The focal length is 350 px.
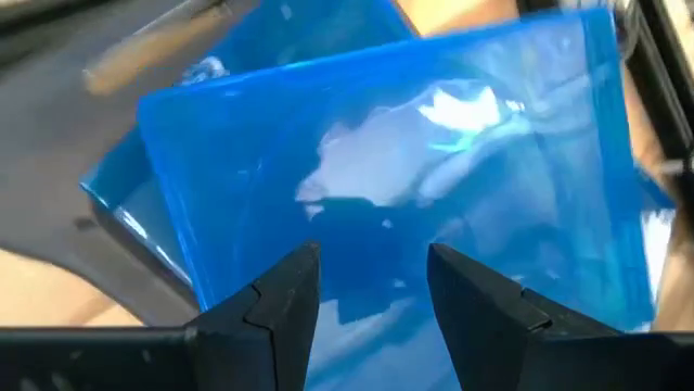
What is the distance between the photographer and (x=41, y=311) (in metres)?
0.135

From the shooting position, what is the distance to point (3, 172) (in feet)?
0.436

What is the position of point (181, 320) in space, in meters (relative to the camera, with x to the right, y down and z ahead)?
(-0.075, 0.055, 0.156)

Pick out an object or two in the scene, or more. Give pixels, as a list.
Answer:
- blue jewel case [378,141]

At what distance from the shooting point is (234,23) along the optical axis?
0.176 m

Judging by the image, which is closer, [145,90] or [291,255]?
[291,255]

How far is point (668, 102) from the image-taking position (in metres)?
0.367

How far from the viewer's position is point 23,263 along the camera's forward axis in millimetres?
134

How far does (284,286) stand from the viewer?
74mm

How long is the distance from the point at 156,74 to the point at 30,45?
4.3cm

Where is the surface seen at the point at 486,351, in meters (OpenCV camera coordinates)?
(0.029, 0.032, 0.073)

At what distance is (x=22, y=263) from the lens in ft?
0.438

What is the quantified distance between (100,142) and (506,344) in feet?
0.545

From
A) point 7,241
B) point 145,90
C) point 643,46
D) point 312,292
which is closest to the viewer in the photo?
point 312,292

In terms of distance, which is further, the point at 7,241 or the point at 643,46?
the point at 643,46

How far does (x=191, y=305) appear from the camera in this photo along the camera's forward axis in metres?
0.159

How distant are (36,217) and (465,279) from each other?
0.160m

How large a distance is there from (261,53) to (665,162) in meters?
0.438
